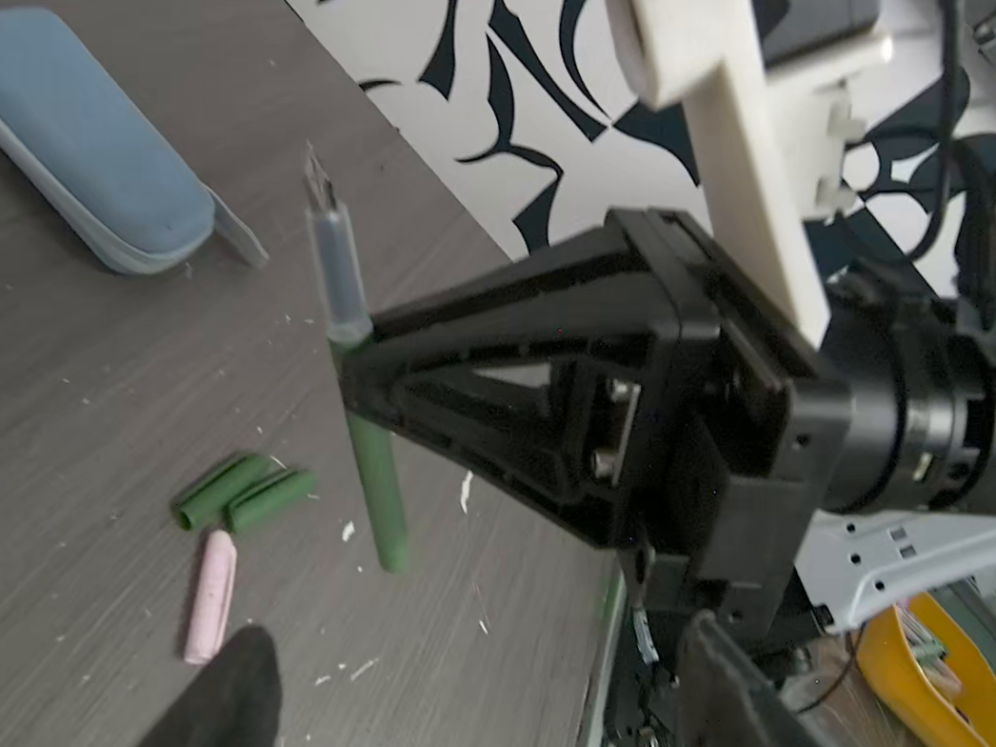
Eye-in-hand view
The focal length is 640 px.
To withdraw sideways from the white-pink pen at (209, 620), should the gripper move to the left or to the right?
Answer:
right
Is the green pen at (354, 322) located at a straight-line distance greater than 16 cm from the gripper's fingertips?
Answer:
no
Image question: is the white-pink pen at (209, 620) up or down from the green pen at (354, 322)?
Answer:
down
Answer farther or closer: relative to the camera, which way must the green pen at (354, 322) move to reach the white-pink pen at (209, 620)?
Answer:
farther
